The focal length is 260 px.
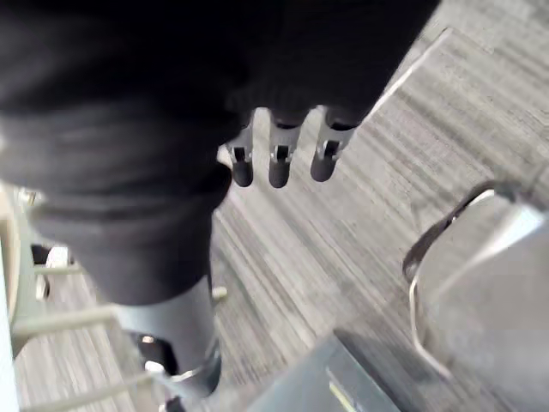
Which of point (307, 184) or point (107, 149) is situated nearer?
point (107, 149)

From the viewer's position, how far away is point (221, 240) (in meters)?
0.69

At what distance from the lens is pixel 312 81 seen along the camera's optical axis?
0.06 m

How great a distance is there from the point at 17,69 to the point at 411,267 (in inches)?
20.30

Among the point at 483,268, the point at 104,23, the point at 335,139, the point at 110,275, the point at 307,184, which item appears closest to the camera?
the point at 104,23

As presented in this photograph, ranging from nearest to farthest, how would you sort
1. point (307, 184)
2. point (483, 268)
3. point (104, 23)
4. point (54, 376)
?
point (104, 23), point (483, 268), point (307, 184), point (54, 376)

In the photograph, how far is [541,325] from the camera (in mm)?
357

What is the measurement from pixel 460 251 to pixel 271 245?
359 mm

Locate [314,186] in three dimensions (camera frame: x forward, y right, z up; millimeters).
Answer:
(562, 103, 64)

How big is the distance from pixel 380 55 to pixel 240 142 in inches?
3.18

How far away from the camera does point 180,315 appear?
62mm

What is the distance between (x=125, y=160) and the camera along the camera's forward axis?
0.139 ft

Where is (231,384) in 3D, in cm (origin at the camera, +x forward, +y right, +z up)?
(67.6, -9.3, -43.8)

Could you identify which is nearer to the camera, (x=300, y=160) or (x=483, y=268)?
(x=483, y=268)

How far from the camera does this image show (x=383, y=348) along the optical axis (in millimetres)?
476

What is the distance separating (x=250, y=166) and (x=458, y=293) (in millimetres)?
429

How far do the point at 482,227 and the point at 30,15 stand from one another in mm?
509

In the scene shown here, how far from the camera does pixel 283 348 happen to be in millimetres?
589

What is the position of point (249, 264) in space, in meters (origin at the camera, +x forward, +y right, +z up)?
(0.645, -0.044, -0.121)

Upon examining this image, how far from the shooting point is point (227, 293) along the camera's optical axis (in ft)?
2.23

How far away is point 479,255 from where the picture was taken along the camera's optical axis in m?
0.39
